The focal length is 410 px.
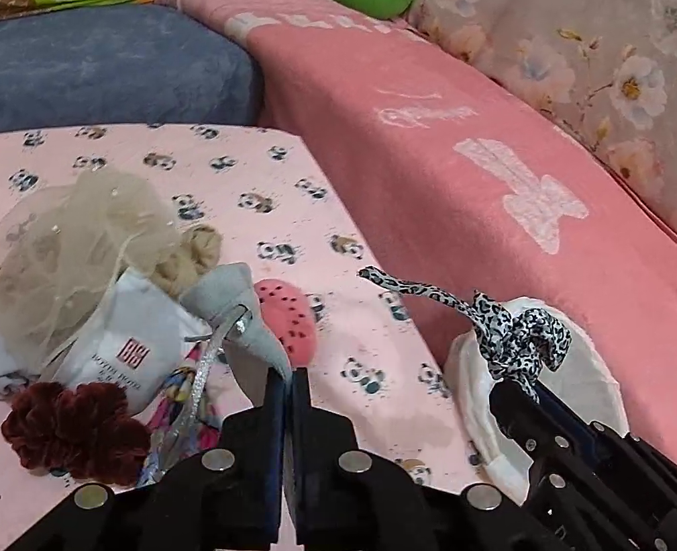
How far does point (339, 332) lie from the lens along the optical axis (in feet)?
1.130

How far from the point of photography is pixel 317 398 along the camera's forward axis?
0.979 feet

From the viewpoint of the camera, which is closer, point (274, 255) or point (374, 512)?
point (374, 512)

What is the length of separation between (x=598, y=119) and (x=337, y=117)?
2.472ft

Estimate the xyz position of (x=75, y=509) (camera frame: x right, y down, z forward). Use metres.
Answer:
(-0.047, 0.044, 0.056)

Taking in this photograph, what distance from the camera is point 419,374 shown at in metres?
0.346

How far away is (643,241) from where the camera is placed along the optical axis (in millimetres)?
697

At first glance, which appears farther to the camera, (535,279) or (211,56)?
(211,56)

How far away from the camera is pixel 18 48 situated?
483 mm

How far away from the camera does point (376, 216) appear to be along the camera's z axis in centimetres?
61.2

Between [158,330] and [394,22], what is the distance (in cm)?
123.6

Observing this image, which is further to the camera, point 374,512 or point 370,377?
point 370,377

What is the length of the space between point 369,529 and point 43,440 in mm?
199

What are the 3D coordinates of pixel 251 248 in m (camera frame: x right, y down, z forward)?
(-0.079, -0.024, 0.369)

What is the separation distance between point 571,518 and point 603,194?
0.873 meters

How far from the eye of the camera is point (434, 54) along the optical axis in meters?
0.968

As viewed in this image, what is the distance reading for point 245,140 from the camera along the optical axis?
484 mm

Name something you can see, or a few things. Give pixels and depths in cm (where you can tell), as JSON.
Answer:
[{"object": "beige net", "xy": [78, 251]}, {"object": "grey drawstring pouch", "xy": [244, 323]}, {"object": "dark red scrunchie", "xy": [72, 431], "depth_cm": 17.9}, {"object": "white lined bin", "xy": [589, 371], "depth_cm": 43.9}, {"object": "red logo", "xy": [126, 356], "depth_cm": 21.9}]
